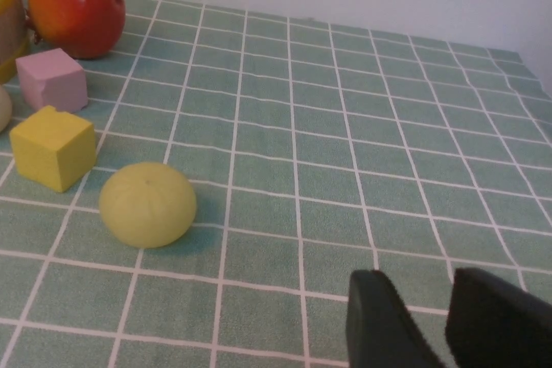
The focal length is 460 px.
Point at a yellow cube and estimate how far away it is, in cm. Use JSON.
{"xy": [53, 138], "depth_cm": 27.9}
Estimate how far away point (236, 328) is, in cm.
24.4
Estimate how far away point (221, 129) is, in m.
0.370
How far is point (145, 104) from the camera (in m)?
0.380
